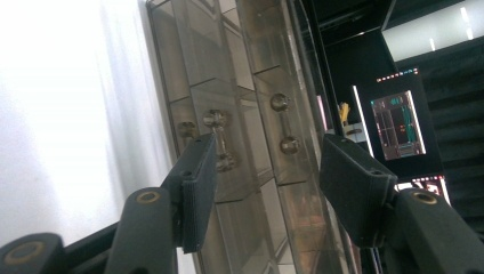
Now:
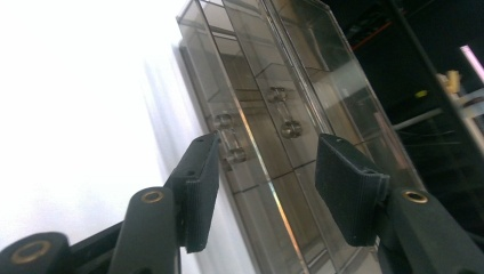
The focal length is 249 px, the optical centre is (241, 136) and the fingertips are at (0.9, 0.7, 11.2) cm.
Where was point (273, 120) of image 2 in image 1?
[268, 128]
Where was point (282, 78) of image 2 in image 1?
[283, 84]
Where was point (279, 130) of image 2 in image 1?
[273, 141]
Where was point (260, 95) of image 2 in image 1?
[255, 96]
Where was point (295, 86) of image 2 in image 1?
[295, 96]
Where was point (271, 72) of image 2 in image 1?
[273, 75]
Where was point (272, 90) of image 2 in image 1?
[280, 98]
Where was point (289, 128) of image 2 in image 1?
[290, 143]
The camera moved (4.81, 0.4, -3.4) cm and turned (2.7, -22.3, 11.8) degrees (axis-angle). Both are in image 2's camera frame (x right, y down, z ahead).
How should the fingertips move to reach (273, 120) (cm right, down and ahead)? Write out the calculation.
In image 1: (268, 128)
Lens distortion: small
Without the rotation = (268, 128) rotated by (-2.7, 22.3, -11.8) degrees = (374, 123)
Disparity in x = 374 - 273 = 101 px
Pixels from centre = 374 - 241 = 133 px
Depth = (focal length · move right - pixels from centre · move ahead) / disparity = (249 · 4.81 - 133 · (-3.4)) / 101 = (1197.69 - (-452.2)) / 101 = 1649.89 / 101 = 16.3 cm
Right of the camera = (x - centre x) · depth / focal length = (273 - 241) · 16.3 / 249 = 2.1 cm
Down from the camera = (y - centre y) · depth / focal length = (120 - 136) · 16.3 / 249 = -1.0 cm
Offset = (right, down, depth) - fingertips = (2.1, -1.0, 16.3) - (0.9, 0.7, 11.2) = (1.2, -1.7, 5.1) cm
Between the fingers? no
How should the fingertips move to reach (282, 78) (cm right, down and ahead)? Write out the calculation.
In image 1: (283, 84)
Lens distortion: small
Without the rotation = (283, 84) rotated by (-2.7, 22.3, -11.8) degrees = (381, 70)
Disparity in x = 381 - 282 = 99 px
Pixels from centre = 381 - 241 = 140 px
Depth = (focal length · move right - pixels from centre · move ahead) / disparity = (249 · 4.81 - 140 · (-3.4)) / 99 = (1197.69 - (-476)) / 99 = 1673.69 / 99 = 16.9 cm
Right of the camera = (x - centre x) · depth / focal length = (282 - 241) · 16.9 / 249 = 2.8 cm
Down from the camera = (y - centre y) · depth / focal length = (78 - 136) · 16.9 / 249 = -3.9 cm
Offset = (right, down, depth) - fingertips = (2.8, -3.9, 16.9) - (0.9, 0.7, 11.2) = (1.9, -4.6, 5.7) cm
Between the fingers? no
